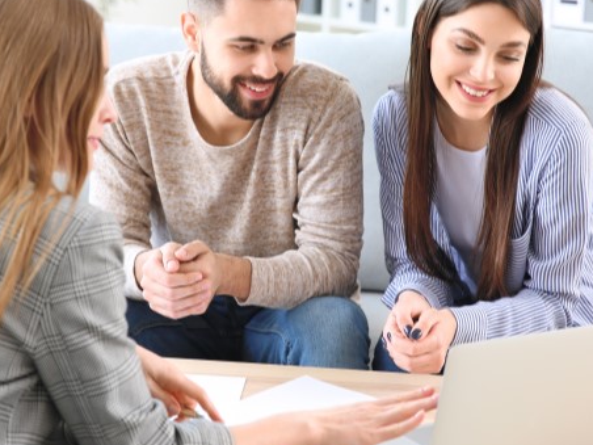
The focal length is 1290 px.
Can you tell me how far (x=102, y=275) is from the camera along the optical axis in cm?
131

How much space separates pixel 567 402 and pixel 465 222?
0.69 m

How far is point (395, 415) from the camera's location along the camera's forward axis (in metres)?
1.48

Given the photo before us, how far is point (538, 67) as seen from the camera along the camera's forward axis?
205 cm

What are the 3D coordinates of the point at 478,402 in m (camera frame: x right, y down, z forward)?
(0.20, 0.20, 1.42)

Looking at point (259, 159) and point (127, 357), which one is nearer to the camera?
point (127, 357)

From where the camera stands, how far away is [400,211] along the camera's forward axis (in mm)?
2137

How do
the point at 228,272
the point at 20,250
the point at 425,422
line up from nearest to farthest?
1. the point at 20,250
2. the point at 425,422
3. the point at 228,272

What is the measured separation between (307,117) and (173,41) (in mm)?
526

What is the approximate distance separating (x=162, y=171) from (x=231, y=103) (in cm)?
17

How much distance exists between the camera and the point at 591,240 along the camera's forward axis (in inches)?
82.7

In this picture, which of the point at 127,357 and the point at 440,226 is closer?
the point at 127,357

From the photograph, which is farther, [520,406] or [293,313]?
[293,313]

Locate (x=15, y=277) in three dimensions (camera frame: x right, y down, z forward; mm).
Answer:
(-273, 53, 1248)

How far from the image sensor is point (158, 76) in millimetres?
2221

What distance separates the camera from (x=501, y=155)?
6.70 feet

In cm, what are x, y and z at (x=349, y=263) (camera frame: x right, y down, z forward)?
(9, 7, 215)

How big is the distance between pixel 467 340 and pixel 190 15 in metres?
0.73

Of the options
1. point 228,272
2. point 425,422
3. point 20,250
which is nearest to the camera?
point 20,250

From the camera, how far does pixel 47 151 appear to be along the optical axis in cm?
132

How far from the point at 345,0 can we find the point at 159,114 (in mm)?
2704

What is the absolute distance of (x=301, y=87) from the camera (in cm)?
217

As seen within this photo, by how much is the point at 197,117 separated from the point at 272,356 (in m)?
0.42
